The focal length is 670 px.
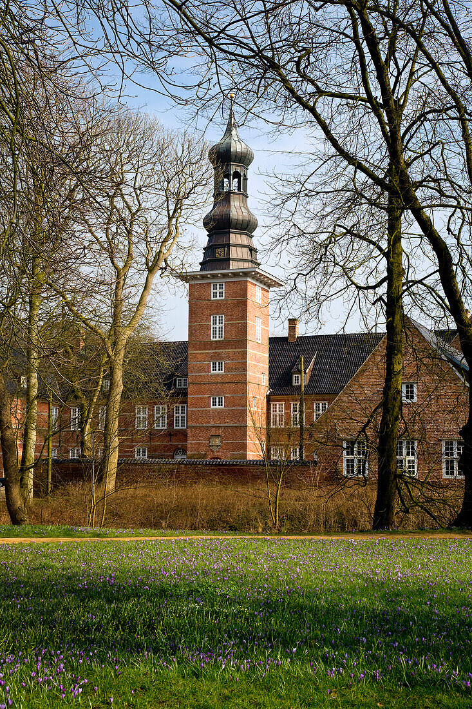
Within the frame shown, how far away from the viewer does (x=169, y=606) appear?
591 centimetres

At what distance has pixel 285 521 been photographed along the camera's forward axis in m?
22.2

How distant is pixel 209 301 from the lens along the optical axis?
165 feet

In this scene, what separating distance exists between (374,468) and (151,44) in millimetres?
18757

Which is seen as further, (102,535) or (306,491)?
(306,491)

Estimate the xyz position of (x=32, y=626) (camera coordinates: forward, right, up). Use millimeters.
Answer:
(5289, -1618, -2158)

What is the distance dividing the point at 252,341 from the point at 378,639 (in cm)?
4472

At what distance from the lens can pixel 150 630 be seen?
17.3 ft

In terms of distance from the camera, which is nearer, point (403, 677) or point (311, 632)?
point (403, 677)

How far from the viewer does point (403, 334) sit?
15531 millimetres

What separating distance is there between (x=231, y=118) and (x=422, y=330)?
27.9 m

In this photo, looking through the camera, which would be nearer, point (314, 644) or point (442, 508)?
point (314, 644)

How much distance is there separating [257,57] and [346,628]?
4.67m

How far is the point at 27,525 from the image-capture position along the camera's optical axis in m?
16.3

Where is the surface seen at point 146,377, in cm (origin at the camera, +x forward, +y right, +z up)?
(2964, -399, -102)

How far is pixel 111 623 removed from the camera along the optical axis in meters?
5.30

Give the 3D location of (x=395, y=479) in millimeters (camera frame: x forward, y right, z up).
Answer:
(14930, 3585, -2797)

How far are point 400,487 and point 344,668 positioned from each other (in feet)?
37.5

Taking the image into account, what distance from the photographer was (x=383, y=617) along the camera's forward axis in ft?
18.9

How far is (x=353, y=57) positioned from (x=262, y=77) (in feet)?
21.3

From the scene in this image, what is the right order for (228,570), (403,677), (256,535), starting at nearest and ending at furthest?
(403,677) → (228,570) → (256,535)

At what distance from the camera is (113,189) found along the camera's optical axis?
22.0 ft

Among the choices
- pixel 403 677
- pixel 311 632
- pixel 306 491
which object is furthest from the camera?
pixel 306 491
